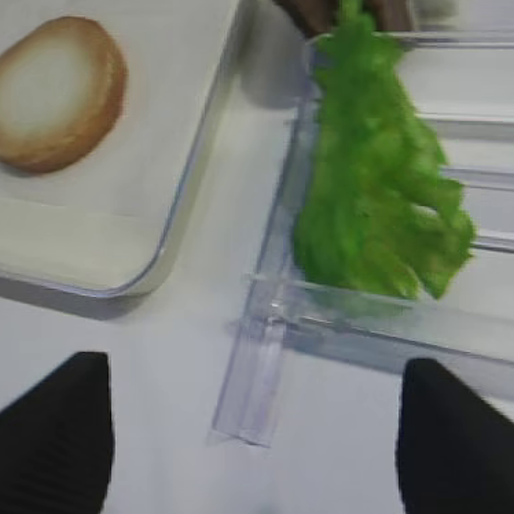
> If the gripper moved a little to the left in this view, would it get closer to the lettuce?
no
> Which way does the lettuce travel if it's shoved inward, toward the photo's middle, right or left?
left
